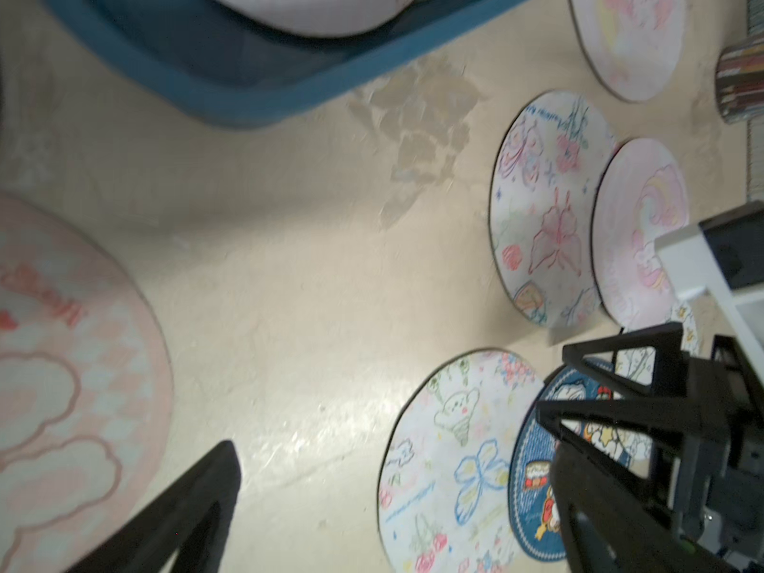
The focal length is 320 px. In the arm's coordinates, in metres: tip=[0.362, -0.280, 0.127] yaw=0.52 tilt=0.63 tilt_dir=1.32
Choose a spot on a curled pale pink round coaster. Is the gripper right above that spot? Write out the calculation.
Curled pale pink round coaster: pixel (630, 32)
Where the gripper would land: (327, 367)
Offset right in the image ≈ 0.273 m
Offset up in the image ≈ 0.253 m
Image right, in the arm's axes = (cos(yaw), sin(yaw)) = (cos(0.52), sin(0.52)) = (0.868, 0.497)
Image up, in the arm's axes = (-sin(yaw), cos(yaw)) = (-0.497, 0.868)
Move = offset right * image right + offset up * image up = 0.273 * (0.868, 0.497) + 0.253 * (-0.497, 0.868) = (0.111, 0.355) m
New position = tip + move = (0.362, -0.280) + (0.111, 0.355) = (0.473, 0.075) m
Length of the move = sqrt(0.111^2 + 0.355^2) = 0.372 m
Lined up (within 0.02 m)? 0.372 >= 0.02, so no
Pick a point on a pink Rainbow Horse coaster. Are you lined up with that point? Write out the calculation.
Pink Rainbow Horse coaster: pixel (66, 383)
Where the gripper would land: (327, 367)
Offset right in the image ≈ -0.111 m
Offset up in the image ≈ 0.009 m, after correcting for the viewing angle (in raw pixels, the point is below the landing spot)
Image right, in the arm's axes = (cos(yaw), sin(yaw)) = (cos(0.52), sin(0.52)) = (0.868, 0.497)
Image up, in the arm's axes = (-sin(yaw), cos(yaw)) = (-0.497, 0.868)
Move = offset right * image right + offset up * image up = -0.111 * (0.868, 0.497) + 0.009 * (-0.497, 0.868) = (-0.101, -0.047) m
New position = tip + move = (0.362, -0.280) + (-0.101, -0.047) = (0.261, -0.327) m
Length of the move = sqrt((-0.101)^2 + (-0.047)^2) = 0.111 m
Lined up (within 0.02 m)? 0.111 >= 0.02, so no
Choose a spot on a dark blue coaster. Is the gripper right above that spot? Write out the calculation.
Dark blue coaster: pixel (531, 502)
Where the gripper would land: (327, 367)
Offset right in the image ≈ 0.173 m
Offset up in the image ≈ -0.134 m
Image right, in the arm's axes = (cos(yaw), sin(yaw)) = (cos(0.52), sin(0.52)) = (0.868, 0.497)
Image up, in the arm's axes = (-sin(yaw), cos(yaw)) = (-0.497, 0.868)
Move = offset right * image right + offset up * image up = 0.173 * (0.868, 0.497) + (-0.134) * (-0.497, 0.868) = (0.217, -0.030) m
New position = tip + move = (0.362, -0.280) + (0.217, -0.030) = (0.579, -0.310) m
Length of the move = sqrt(0.217^2 + (-0.030)^2) = 0.219 m
Lined up (within 0.02 m)? 0.219 >= 0.02, so no
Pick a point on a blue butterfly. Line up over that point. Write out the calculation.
Blue butterfly: pixel (480, 472)
Where the gripper would land: (327, 367)
Offset right in the image ≈ 0.119 m
Offset up in the image ≈ -0.094 m
Image right, in the arm's axes = (cos(yaw), sin(yaw)) = (cos(0.52), sin(0.52)) = (0.868, 0.497)
Image up, in the arm's axes = (-sin(yaw), cos(yaw)) = (-0.497, 0.868)
Move = offset right * image right + offset up * image up = 0.119 * (0.868, 0.497) + (-0.094) * (-0.497, 0.868) = (0.150, -0.022) m
New position = tip + move = (0.362, -0.280) + (0.150, -0.022) = (0.512, -0.302) m
Length of the move = sqrt(0.150^2 + (-0.022)^2) = 0.152 m
Lined up to begin with (within 0.02 m)? 0.152 >= 0.02, so no
